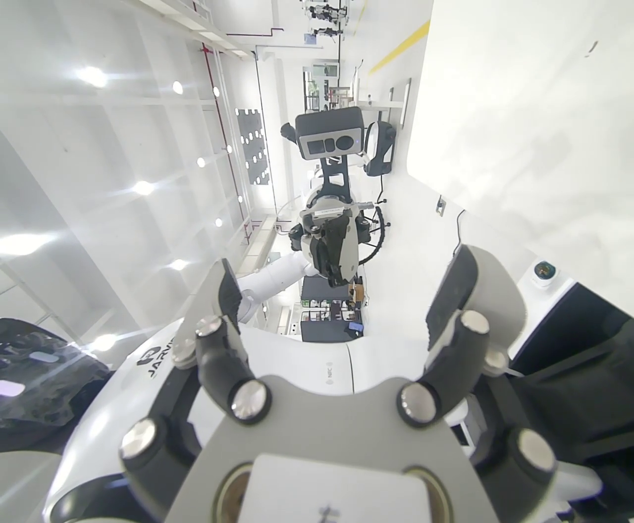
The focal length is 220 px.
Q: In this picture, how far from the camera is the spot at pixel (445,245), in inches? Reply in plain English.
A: From the lens, the spot at pixel (445,245) is about 67.0 in away.
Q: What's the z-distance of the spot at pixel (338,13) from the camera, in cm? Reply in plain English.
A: Measured from the camera, the spot at pixel (338,13) is 520.2 cm away.
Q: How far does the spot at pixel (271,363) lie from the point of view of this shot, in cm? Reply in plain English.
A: The camera is separated from the spot at pixel (271,363) by 39.5 cm.
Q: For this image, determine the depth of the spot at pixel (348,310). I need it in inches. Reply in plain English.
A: Seen from the camera, the spot at pixel (348,310) lies at a depth of 211.3 in.
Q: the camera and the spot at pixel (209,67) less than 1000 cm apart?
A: Yep.
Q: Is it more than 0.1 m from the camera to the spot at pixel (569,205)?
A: Yep.
